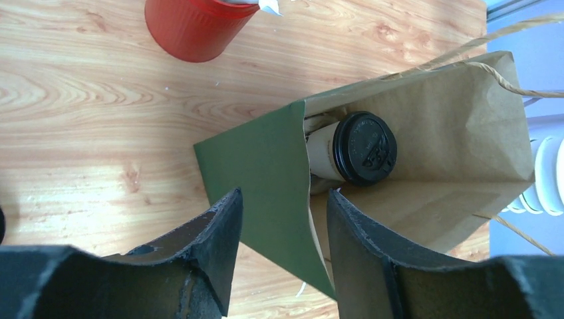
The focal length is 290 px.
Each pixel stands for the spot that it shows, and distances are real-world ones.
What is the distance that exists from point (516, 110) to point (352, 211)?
0.722ft

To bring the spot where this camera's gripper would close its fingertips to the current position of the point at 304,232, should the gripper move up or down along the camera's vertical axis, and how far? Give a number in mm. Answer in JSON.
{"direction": "down", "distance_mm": 22}

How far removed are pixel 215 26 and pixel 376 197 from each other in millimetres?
242

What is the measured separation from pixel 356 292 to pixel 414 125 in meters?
0.273

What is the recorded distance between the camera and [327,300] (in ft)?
1.536

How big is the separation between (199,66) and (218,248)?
0.331 metres

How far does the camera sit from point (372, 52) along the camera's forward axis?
20.62 inches

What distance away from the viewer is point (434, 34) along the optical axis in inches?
24.12

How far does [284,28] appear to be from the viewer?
436 mm

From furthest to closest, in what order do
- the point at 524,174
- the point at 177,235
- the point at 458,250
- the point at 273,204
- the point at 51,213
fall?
the point at 458,250 → the point at 51,213 → the point at 524,174 → the point at 273,204 → the point at 177,235

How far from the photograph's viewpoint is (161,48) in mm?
352

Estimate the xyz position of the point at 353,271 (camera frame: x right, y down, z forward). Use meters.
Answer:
(0.021, 0.035, 0.093)

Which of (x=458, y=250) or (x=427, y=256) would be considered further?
(x=458, y=250)

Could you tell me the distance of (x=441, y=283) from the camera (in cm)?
4.5

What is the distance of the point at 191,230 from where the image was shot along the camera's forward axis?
0.299ft

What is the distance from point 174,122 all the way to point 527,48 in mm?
810

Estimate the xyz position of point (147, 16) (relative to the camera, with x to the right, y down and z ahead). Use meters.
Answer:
(-0.161, -0.168, 0.329)

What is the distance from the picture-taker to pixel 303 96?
0.450 m

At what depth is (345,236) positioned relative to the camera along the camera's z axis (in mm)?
104

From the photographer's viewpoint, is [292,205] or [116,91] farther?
[116,91]

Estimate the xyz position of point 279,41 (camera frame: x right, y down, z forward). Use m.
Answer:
(-0.012, -0.182, 0.431)

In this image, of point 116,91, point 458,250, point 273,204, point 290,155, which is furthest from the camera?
point 458,250

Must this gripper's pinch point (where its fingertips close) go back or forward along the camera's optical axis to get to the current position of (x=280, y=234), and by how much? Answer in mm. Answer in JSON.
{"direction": "forward", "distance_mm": 42}

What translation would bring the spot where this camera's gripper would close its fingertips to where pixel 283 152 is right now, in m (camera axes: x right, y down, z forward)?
(-0.001, -0.023, 0.012)

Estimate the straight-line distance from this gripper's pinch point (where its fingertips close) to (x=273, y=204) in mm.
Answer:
43

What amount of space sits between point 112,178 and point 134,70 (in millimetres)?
128

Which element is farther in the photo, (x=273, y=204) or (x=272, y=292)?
(x=272, y=292)
